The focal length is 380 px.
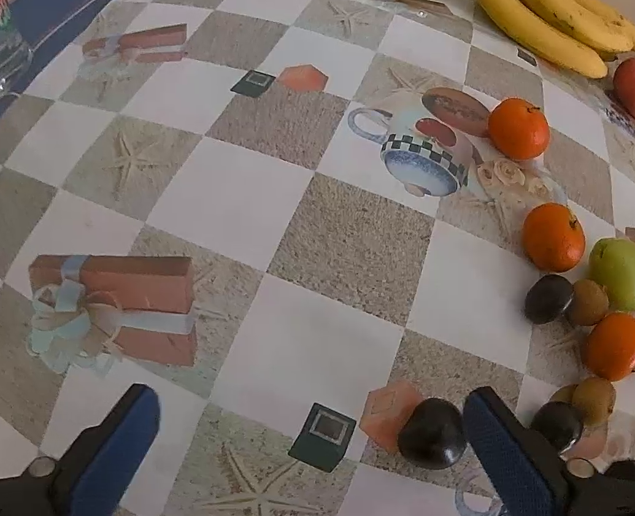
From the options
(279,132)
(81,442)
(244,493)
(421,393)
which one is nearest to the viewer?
(81,442)

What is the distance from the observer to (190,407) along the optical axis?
140 mm

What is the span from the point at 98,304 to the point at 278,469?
0.11 metres

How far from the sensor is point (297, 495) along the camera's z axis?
130mm

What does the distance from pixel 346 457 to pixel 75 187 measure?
197 mm

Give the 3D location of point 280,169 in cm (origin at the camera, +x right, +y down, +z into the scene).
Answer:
(-1.9, -4.7, 19.3)

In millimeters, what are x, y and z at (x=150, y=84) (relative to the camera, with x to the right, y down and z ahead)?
(-110, -118, 216)

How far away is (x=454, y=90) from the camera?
235mm

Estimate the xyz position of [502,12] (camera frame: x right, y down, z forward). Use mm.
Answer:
(172, -231, 266)

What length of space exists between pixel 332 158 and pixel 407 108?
2.67 inches

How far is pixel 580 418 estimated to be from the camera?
133 millimetres

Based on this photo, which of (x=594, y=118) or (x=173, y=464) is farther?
(x=594, y=118)

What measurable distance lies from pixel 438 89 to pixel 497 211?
98mm

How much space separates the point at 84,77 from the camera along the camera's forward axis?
0.22 meters

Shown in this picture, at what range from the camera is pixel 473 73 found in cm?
24.5

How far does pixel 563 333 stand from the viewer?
169 mm

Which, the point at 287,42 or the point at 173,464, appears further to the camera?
the point at 287,42

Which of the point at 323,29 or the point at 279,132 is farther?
the point at 323,29

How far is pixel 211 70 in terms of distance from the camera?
0.730ft

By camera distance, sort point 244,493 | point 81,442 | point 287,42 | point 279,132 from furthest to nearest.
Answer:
point 287,42 > point 279,132 > point 244,493 > point 81,442

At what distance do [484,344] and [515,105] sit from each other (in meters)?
0.14

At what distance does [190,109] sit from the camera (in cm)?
20.7

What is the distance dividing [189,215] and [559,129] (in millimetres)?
264
